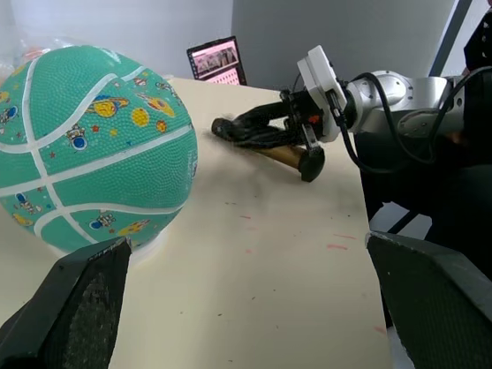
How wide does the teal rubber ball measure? 0.156 m.
